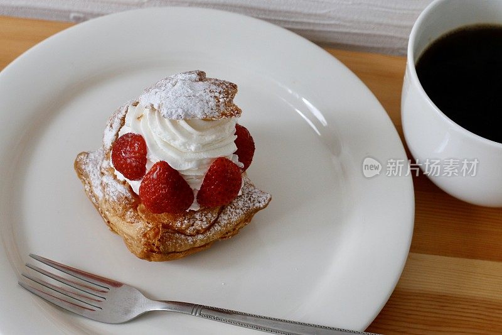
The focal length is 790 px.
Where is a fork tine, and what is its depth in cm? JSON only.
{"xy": [78, 273], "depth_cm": 35.1}
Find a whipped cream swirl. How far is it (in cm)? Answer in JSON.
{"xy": [181, 144], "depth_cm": 35.5}
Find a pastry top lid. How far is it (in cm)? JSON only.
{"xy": [192, 97], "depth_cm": 35.1}
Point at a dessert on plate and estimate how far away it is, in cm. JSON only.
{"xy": [174, 169], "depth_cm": 35.4}
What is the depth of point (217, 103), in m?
0.351
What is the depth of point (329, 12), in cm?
45.8
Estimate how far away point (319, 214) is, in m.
0.383
